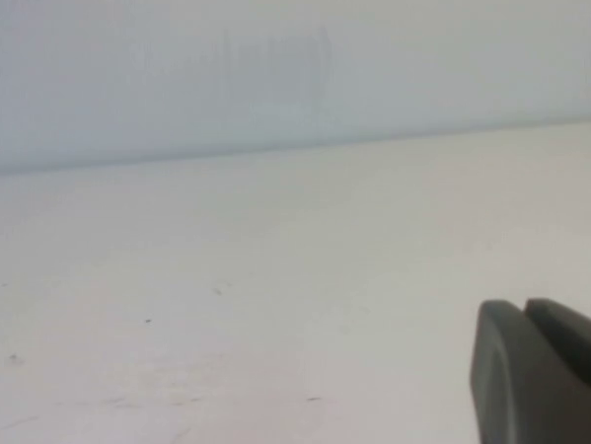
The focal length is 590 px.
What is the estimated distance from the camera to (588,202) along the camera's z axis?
0.562 m

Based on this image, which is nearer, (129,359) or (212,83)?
(129,359)

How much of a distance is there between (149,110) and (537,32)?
0.449 meters

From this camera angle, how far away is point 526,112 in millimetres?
723

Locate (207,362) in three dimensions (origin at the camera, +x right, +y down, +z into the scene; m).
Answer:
(-0.062, 0.099, 0.416)

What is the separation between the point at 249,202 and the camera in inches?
25.19

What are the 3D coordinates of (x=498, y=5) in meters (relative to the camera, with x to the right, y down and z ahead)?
(0.219, -0.233, 0.652)

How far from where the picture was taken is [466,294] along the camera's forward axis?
0.456 meters

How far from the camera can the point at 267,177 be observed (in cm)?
69.6

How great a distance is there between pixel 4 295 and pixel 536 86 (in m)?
0.610

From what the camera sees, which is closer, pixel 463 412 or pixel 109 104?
pixel 463 412

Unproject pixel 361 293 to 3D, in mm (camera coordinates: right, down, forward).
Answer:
(52, 57, 470)

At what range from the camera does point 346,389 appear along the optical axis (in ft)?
1.252

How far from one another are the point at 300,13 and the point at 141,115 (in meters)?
0.223

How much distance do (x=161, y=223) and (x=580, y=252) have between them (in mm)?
393

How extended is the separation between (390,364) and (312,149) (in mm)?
409

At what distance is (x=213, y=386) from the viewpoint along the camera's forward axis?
39.5 centimetres

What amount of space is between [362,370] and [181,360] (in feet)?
0.422

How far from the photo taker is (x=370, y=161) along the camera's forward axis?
709 mm

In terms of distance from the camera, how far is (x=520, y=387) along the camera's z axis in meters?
0.084

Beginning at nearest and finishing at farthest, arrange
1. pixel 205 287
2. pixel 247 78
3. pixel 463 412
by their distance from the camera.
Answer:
1. pixel 463 412
2. pixel 205 287
3. pixel 247 78

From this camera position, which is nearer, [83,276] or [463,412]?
[463,412]

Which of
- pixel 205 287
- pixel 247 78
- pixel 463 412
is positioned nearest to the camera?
pixel 463 412
